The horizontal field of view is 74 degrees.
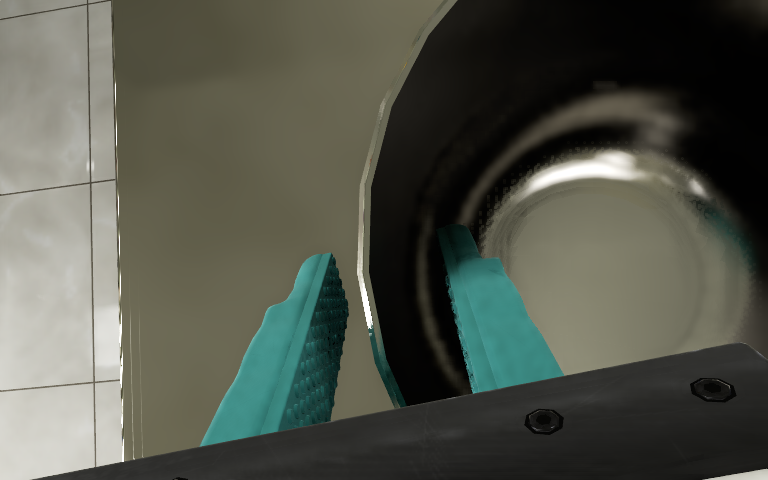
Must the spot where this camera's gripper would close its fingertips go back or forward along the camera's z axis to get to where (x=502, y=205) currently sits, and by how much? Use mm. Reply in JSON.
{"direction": "forward", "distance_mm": 102}

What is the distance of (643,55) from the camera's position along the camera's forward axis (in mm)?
234

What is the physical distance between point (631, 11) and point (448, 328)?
163 mm

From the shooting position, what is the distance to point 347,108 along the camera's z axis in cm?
31.3

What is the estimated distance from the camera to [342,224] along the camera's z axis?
0.995 ft

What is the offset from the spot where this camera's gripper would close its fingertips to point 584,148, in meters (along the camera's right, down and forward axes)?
(0.107, -0.061, 0.095)

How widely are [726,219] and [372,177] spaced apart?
22.3 centimetres

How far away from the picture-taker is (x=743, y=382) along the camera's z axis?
0.207 ft

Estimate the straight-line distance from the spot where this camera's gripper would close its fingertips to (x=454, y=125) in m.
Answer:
0.08

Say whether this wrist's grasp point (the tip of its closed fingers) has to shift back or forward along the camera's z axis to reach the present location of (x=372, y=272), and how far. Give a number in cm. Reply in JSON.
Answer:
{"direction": "back", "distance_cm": 4.9}

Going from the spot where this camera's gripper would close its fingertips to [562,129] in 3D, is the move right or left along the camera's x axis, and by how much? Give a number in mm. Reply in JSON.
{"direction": "right", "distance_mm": 93}

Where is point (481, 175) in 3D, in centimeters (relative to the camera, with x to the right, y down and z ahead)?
(5.3, -3.5, 27.7)

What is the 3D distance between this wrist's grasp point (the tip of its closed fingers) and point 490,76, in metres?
0.09

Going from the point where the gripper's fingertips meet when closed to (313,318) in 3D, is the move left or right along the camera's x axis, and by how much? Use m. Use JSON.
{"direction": "left", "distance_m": 0.021}

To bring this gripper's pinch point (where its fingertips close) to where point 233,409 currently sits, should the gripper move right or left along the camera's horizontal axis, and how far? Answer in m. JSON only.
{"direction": "left", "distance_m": 0.033}

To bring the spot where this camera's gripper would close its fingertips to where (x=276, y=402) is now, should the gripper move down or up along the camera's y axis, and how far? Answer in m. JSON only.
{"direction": "down", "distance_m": 0.022}

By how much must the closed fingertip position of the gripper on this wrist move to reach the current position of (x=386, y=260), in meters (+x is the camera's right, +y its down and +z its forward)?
(-0.002, -0.004, -0.021)

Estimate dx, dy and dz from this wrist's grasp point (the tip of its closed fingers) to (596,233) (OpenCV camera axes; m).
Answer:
(0.114, -0.015, 0.097)

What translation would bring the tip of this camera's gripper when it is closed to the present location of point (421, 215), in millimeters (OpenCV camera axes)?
(15, -23, 59)

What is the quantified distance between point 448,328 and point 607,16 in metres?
0.16
